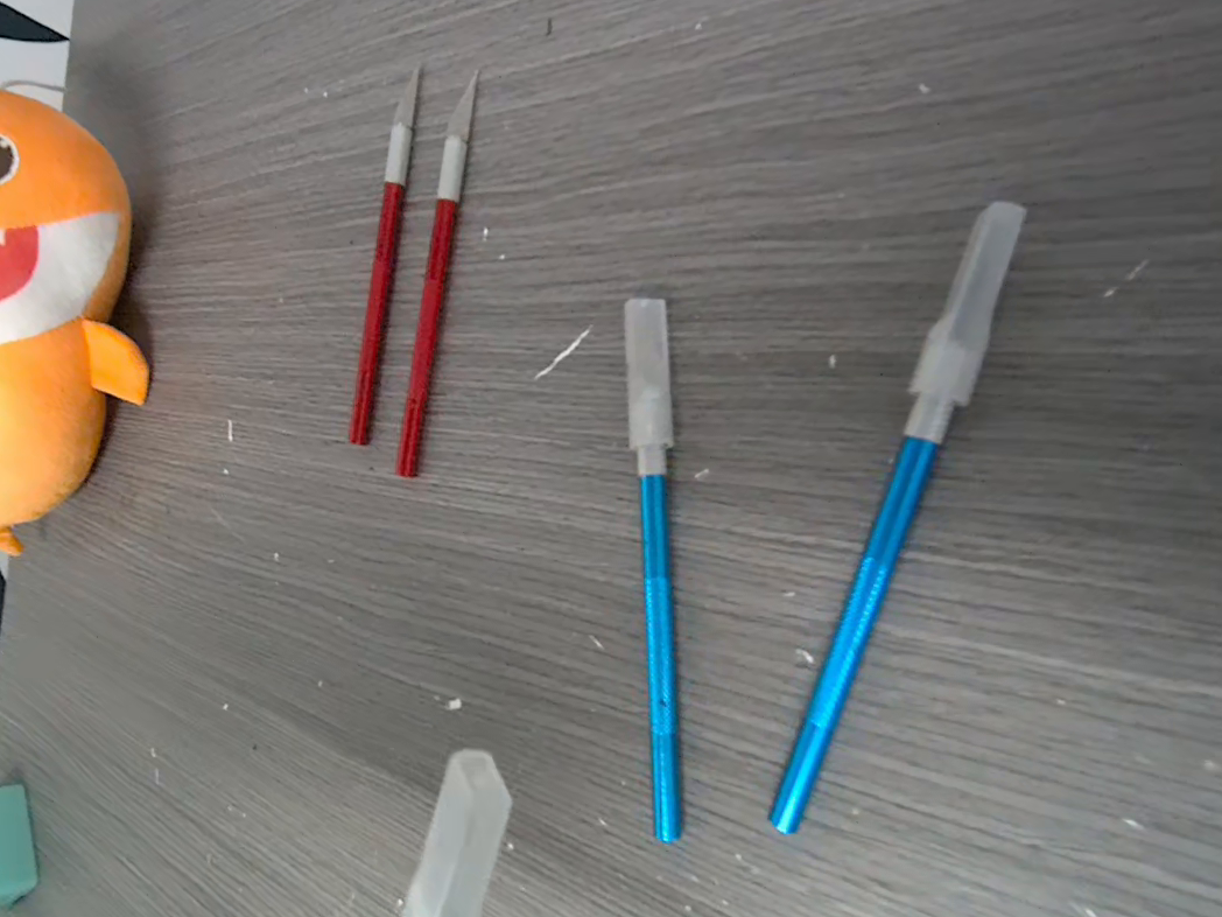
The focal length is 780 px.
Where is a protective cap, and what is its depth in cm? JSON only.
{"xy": [644, 312], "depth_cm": 22.9}
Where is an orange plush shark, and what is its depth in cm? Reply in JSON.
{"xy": [6, 186], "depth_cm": 37.4}
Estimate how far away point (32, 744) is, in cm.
50.4
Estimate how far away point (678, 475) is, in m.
0.23
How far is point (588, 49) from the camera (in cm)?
25.8
